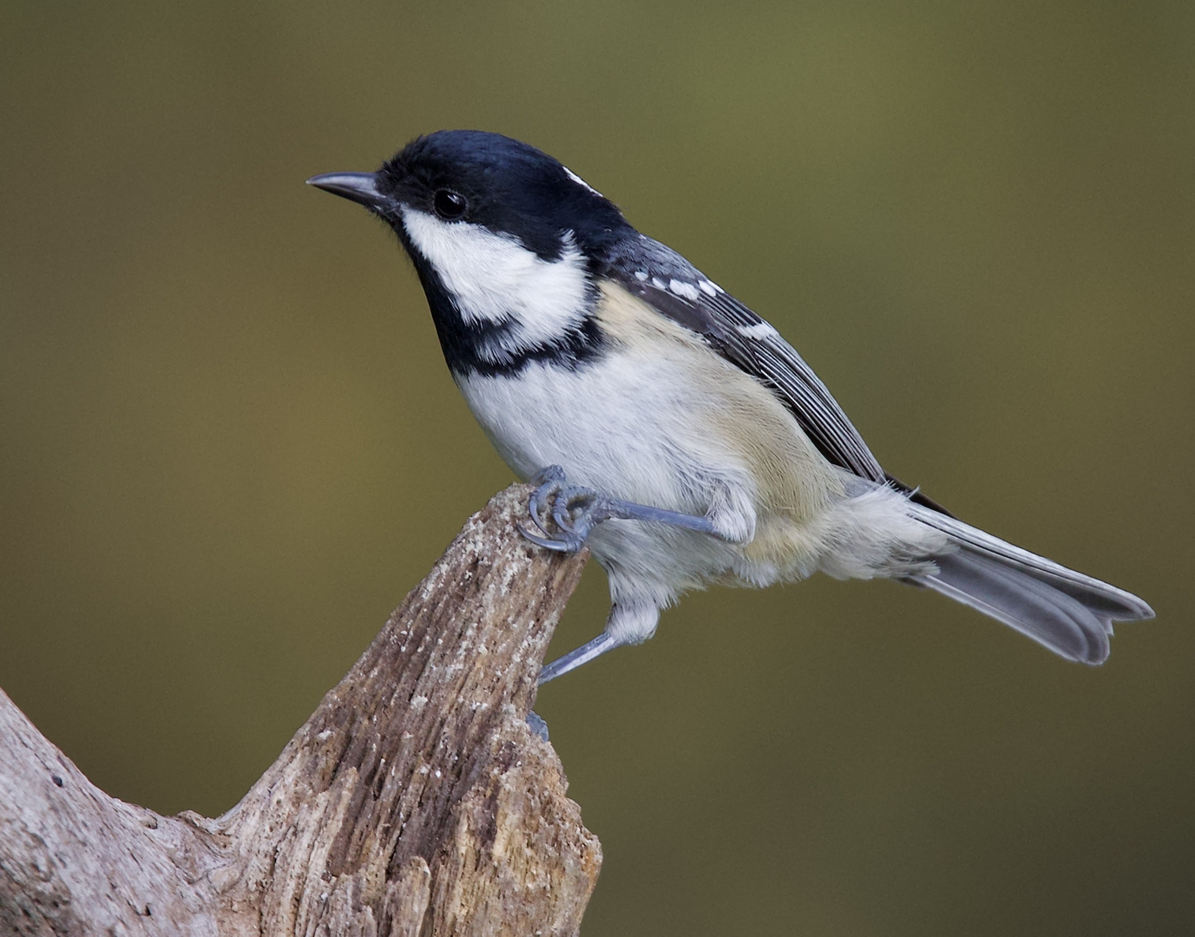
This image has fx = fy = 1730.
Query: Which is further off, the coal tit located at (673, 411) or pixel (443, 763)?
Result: the coal tit located at (673, 411)
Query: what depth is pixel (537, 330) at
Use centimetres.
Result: roughly 19.0 centimetres
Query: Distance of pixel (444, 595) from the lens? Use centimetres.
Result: roughly 17.1 centimetres
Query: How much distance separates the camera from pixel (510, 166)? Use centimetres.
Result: roughly 19.2 centimetres
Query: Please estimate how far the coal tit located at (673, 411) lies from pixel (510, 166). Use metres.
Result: roughly 0.033 metres
